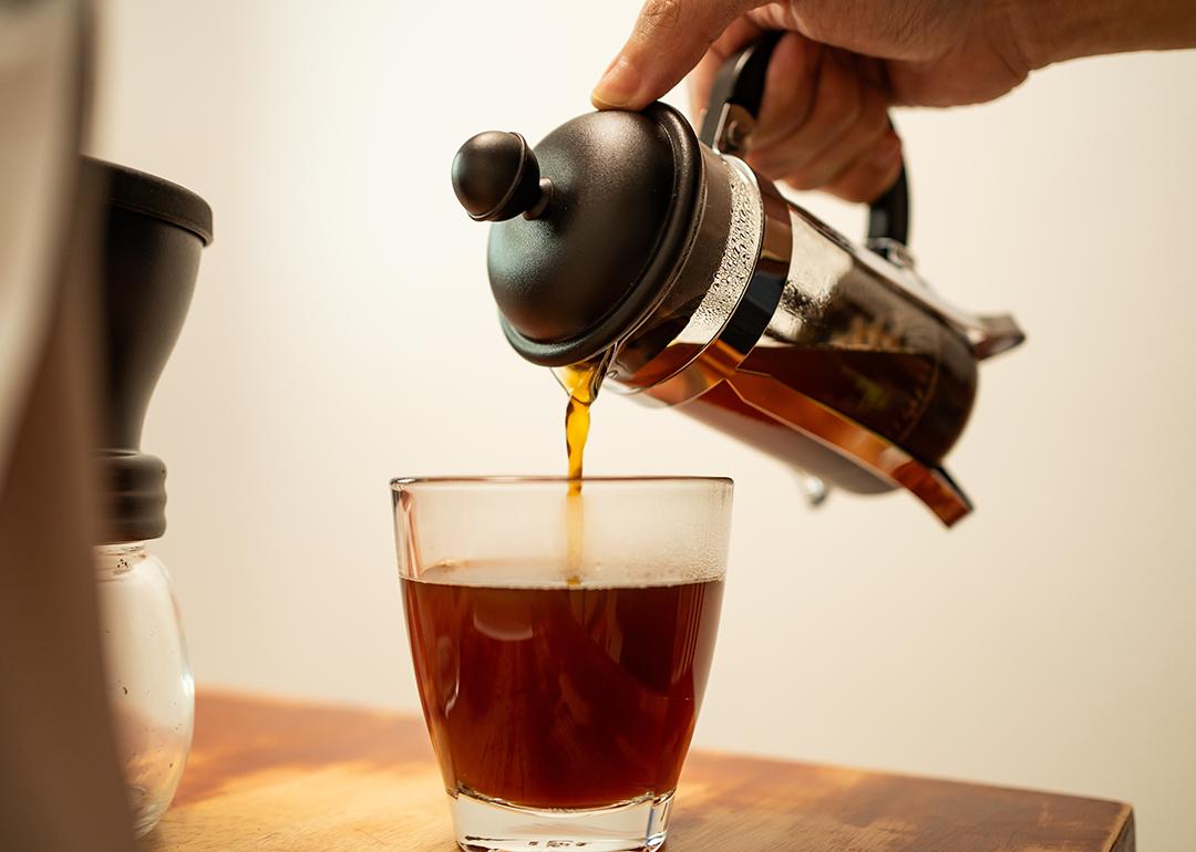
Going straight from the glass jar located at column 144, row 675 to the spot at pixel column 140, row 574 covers 28 mm.
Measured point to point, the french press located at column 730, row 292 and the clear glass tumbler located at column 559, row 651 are 121 mm apart.
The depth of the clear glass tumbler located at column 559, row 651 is 447 mm.
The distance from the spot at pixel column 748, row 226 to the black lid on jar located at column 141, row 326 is 177 mm.
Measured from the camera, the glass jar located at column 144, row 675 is 467 mm away.
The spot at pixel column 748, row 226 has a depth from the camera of 508 mm.
